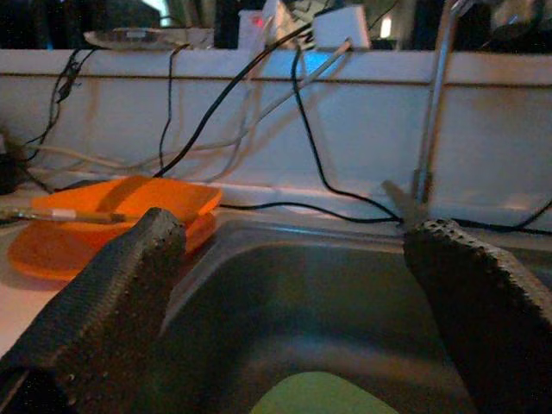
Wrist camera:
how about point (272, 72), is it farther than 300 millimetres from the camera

yep

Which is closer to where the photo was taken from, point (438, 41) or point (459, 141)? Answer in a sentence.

Point (438, 41) is the nearer one.

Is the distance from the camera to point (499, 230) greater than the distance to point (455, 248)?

yep

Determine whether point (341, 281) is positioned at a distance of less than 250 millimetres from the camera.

nope

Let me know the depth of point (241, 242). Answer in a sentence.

Point (241, 242) sits about 448 millimetres away.

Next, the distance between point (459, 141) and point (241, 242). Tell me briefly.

Somewhere around 321 millimetres.

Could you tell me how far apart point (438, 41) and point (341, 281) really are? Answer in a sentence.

I get 311 millimetres.

